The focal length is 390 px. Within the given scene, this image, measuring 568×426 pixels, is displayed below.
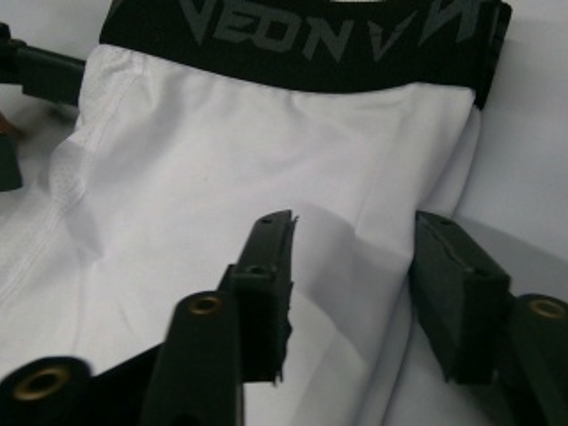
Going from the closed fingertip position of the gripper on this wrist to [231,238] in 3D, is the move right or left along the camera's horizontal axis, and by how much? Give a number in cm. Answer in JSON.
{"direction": "left", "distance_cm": 3.3}

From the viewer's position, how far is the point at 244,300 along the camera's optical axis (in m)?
0.069

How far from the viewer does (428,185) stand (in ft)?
0.339

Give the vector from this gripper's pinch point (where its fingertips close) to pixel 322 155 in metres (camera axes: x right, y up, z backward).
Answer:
(-0.005, 0.025, -0.011)

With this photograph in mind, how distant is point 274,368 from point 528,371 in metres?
0.042

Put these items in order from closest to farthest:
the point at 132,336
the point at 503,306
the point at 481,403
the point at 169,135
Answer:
the point at 503,306 < the point at 481,403 < the point at 132,336 < the point at 169,135

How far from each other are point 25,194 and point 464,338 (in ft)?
0.652

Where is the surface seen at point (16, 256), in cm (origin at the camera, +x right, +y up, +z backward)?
(-11.2, -1.8, -17.1)

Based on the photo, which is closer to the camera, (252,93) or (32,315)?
(252,93)

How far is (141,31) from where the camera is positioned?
5.97 inches

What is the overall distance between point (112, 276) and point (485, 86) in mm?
145

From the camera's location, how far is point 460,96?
3.92 inches

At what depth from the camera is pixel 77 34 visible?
25.8 centimetres

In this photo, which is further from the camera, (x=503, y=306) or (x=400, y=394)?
(x=400, y=394)

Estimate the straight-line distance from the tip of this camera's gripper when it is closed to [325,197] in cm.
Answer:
1.2

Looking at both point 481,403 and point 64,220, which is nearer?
point 481,403

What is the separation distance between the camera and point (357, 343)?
0.335ft

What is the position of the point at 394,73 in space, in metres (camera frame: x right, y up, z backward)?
(0.032, 0.041, -0.110)

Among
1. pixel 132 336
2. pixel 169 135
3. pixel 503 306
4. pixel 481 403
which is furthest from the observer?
pixel 169 135

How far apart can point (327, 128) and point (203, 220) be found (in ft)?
0.169

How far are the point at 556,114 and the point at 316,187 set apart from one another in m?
0.073

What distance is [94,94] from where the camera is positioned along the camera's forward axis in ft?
0.541

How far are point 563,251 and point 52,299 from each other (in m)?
0.179

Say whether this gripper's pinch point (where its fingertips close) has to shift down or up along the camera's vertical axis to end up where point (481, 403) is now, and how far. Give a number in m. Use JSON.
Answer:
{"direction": "down", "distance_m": 0.037}

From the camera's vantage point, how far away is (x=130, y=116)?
0.150 metres

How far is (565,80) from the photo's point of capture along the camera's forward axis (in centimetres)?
10.8

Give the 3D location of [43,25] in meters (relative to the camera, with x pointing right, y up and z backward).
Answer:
(-0.170, 0.133, -0.287)
